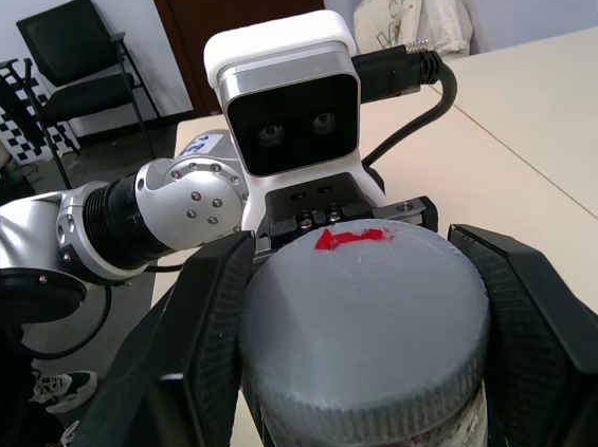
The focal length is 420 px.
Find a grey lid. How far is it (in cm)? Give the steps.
Pixel: (363, 333)
Endpoints: (240, 331), (487, 331)
Size in the image = 487 − 240 = 247 px
Real size ≈ 4.4 cm
Distance = focal length × real size / size in the image = 420 × 4.4 / 247 = 7.5 cm
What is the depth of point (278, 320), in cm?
7.6
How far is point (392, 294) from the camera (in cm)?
7.7
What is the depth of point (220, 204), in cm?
23.4
